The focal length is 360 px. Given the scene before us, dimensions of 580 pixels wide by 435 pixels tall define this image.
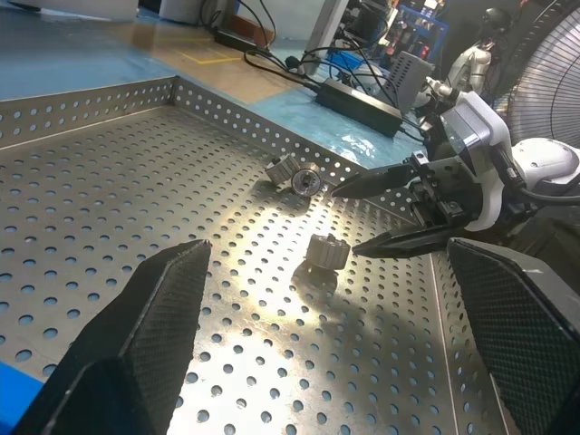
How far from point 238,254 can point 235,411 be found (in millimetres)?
120

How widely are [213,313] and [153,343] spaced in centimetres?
15.8

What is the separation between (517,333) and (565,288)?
1.3 centimetres

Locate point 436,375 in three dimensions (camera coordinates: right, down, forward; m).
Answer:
(0.104, 0.111, 0.247)

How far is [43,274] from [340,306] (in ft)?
0.64

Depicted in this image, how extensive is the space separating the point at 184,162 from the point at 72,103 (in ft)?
0.36

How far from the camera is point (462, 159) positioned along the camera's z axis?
0.878 ft

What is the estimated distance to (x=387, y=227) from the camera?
0.41m

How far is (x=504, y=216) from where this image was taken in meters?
0.28

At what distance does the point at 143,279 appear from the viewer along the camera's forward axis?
74 mm

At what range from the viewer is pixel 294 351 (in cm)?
22.0

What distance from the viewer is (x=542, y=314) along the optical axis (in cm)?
6.5

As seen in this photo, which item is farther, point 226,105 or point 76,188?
point 226,105

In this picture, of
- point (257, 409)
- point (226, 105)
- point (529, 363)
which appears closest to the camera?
point (529, 363)

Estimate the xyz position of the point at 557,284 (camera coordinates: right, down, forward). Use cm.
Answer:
(5.3, 1.3, 6.9)

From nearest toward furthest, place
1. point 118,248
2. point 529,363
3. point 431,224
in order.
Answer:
point 529,363
point 118,248
point 431,224

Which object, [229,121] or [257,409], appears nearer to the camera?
[257,409]

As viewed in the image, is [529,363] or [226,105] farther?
[226,105]

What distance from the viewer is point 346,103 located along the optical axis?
77.8 cm

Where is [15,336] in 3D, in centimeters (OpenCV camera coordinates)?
(-12.8, 5.5, 16.5)

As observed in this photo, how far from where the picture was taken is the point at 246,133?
45.9cm

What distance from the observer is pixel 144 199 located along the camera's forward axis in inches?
11.11

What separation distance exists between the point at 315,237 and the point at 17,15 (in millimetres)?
594
